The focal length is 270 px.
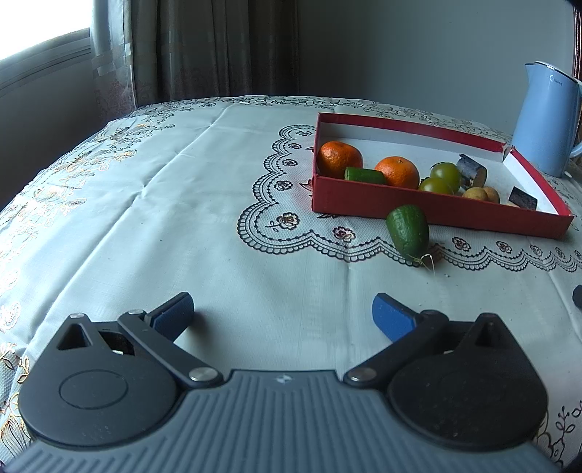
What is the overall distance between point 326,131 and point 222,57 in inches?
25.89

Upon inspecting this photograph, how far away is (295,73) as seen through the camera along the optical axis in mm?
1165

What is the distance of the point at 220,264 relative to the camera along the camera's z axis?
0.592 ft

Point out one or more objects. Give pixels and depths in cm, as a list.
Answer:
- red box (437, 209): 19.9 cm

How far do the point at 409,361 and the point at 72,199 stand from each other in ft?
1.15

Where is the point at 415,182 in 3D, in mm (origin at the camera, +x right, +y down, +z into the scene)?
(117, -44, 219)

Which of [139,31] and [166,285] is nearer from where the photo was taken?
[166,285]

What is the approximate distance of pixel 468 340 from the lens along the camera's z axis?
0.07 metres

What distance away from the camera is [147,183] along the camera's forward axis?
26.8 centimetres

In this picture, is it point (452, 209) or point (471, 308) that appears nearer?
point (471, 308)

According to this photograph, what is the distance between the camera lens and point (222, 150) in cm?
32.6

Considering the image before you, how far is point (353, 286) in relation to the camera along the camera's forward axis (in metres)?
0.17

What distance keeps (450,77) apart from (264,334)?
1.21 m

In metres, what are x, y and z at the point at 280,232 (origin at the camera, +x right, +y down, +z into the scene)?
(-0.003, 0.001, 0.207)

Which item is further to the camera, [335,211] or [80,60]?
[80,60]

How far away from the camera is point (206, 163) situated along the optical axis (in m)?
0.30

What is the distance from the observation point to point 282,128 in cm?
39.1

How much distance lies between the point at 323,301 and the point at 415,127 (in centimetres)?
30.3
